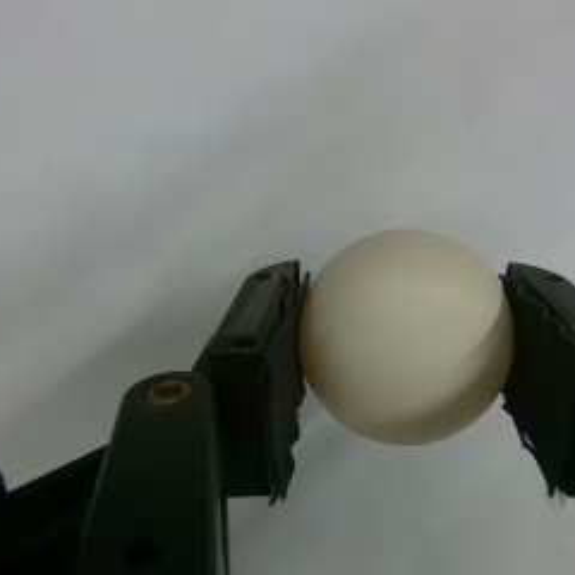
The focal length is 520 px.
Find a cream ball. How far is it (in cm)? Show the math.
Pixel: (403, 336)
Edges: (407, 231), (407, 444)
Size in the image = 444 - 231 = 213 px
Real size: about 3.7 cm
Depth = focal length * real size / size in the image = 520 * 3.7 / 213 = 9.0 cm
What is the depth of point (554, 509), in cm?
15.5
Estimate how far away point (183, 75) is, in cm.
17.8
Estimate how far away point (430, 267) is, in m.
0.09
